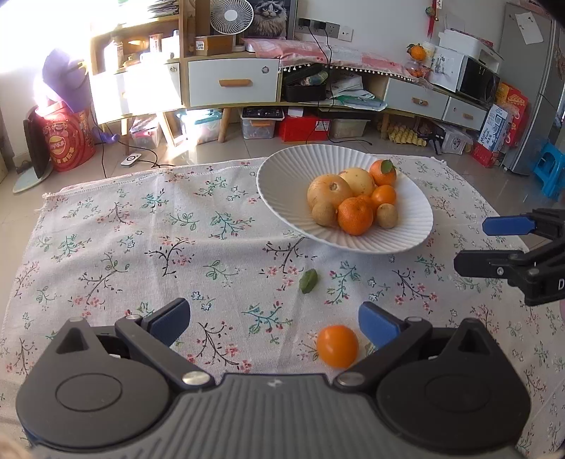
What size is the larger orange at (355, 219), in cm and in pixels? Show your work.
True span ≈ 3.8 cm
Opposite edges: (355, 197), (355, 235)
Apparent span = 235 - 197 = 38 px
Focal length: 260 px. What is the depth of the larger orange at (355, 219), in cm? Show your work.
Distance from the camera = focal length × true span / apparent span = 260 × 3.8 / 38 = 26.0 cm
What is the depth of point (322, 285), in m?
0.249
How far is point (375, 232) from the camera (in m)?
0.270
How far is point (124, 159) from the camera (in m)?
0.965
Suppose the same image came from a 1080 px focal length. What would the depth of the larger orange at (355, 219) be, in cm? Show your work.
Distance from the camera = focal length × true span / apparent span = 1080 × 3.8 / 38 = 108.0 cm
